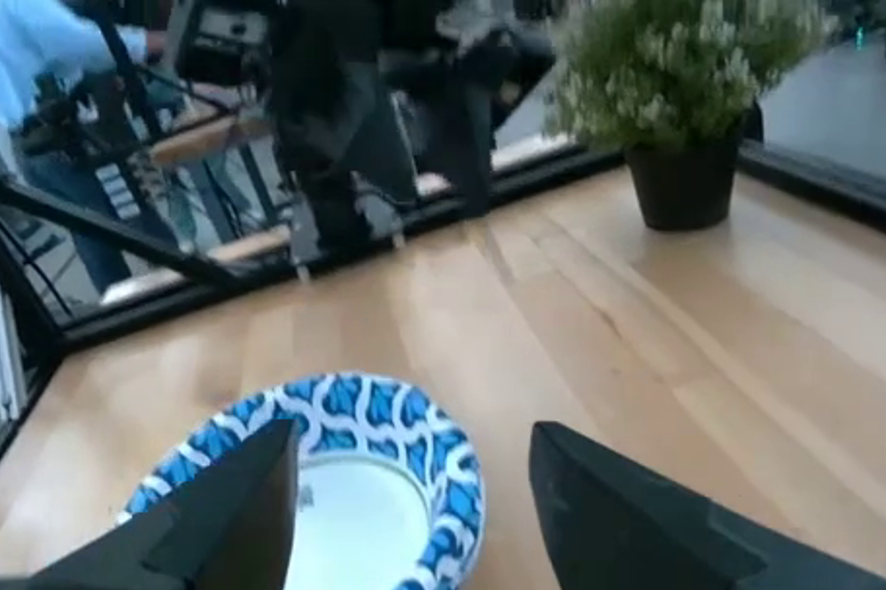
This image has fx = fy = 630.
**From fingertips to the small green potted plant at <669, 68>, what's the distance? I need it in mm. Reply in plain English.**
Right now, the small green potted plant at <669, 68> is 412 millimetres from the gripper tips.

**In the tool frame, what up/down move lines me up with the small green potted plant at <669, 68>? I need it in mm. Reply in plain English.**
For the arm to point straight at the small green potted plant at <669, 68>, its up/down shift in gripper coordinates is 86 millimetres up.

